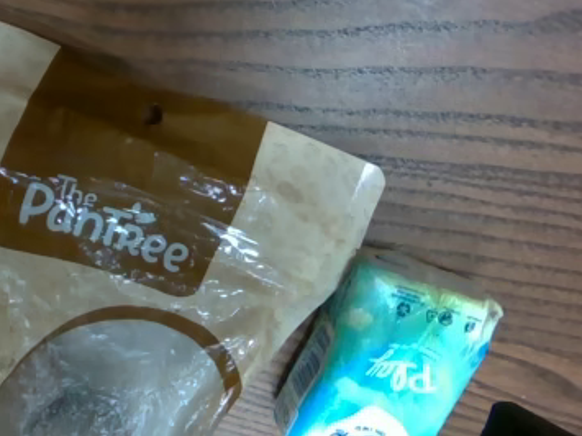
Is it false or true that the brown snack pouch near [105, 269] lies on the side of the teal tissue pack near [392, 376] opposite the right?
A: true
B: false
A
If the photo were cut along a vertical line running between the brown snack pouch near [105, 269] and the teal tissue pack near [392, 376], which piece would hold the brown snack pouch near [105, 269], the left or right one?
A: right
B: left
B
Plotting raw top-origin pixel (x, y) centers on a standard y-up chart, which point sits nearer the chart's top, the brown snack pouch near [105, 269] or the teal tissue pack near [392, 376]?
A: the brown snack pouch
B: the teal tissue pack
B
